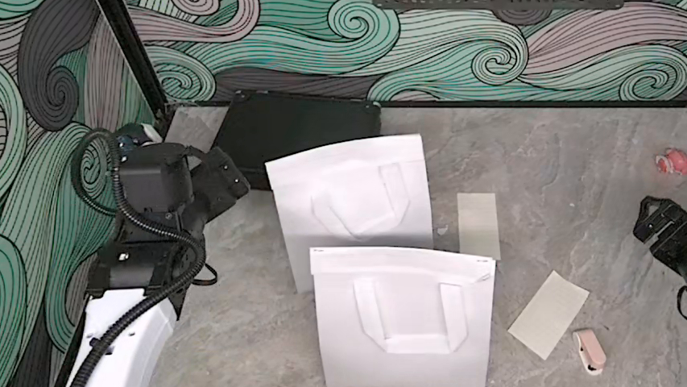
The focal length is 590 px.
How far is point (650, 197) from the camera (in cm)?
79.7
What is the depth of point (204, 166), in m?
0.69
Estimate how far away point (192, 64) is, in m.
1.21
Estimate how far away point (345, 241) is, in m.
0.87
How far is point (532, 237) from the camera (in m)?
1.03
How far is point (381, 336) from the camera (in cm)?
76.9
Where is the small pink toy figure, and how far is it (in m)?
(672, 161), 1.107 m
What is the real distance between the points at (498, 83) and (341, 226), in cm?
53.9
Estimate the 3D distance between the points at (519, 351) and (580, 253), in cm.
21.4
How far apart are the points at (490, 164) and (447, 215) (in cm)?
15.0
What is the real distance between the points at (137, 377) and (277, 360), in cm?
44.2
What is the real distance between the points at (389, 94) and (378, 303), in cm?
60.1
